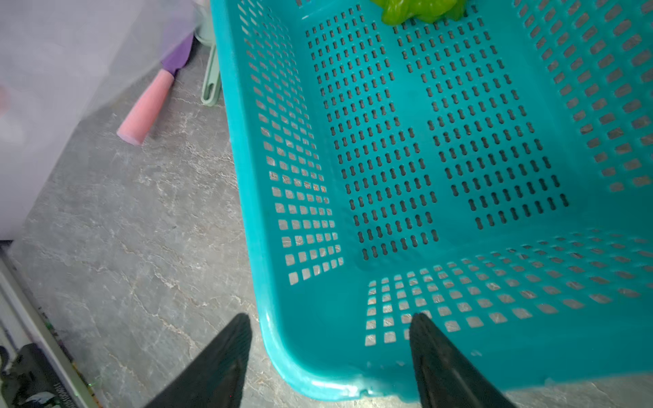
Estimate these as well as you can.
Input: Sliding the teal basket at (443, 159) straight sideways out of the frame, which way is the longer trip, left or right?
Output: Left
Input: If a left-to-right scan line sweeps across the photo, does it pass the gripper before or after the purple trowel at (139, 121)?
Output: After
Input: Suppose the purple trowel at (139, 121) was the goal and the gripper had been traveling to the right as the camera sees it. Has it overshot or stopped short?
Output: Overshot
Input: Suppose two grippers wait at opposite side edges of the image. Which one, right or left, has the shorter reach to the teal basket at (443, 159)?
Output: Right
